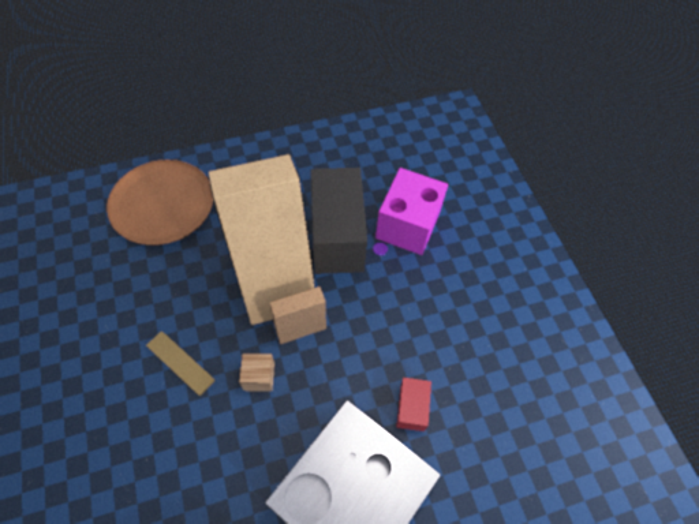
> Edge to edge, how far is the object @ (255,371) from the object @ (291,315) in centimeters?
2.4
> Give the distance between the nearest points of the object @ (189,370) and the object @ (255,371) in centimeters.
3.4
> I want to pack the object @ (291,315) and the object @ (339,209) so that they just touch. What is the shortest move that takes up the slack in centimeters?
5.6
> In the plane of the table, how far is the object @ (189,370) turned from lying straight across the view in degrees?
40
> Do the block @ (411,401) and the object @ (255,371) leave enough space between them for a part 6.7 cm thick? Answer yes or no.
Yes
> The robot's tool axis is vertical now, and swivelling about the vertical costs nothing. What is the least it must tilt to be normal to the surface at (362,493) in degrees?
0
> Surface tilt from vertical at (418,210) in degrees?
90
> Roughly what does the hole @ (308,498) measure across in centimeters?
4.5
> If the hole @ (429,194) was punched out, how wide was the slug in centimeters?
2.2
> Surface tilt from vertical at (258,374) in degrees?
89
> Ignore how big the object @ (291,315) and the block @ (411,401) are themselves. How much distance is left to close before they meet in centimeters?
10.9
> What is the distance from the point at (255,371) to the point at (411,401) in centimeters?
17.1
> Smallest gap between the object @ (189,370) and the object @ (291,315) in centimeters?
8.4
